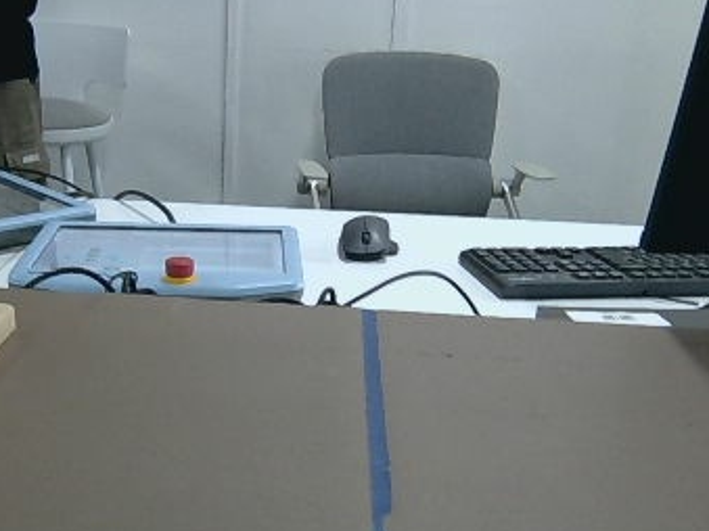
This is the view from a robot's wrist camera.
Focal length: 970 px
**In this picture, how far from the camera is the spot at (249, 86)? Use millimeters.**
2525 millimeters.

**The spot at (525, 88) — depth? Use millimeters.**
2576 millimeters.

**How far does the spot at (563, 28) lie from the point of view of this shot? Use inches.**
100 inches.

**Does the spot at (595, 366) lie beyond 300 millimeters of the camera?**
Yes.

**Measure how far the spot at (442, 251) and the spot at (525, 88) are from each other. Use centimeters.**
148 centimeters.

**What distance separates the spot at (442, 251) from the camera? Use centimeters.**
120 centimeters.

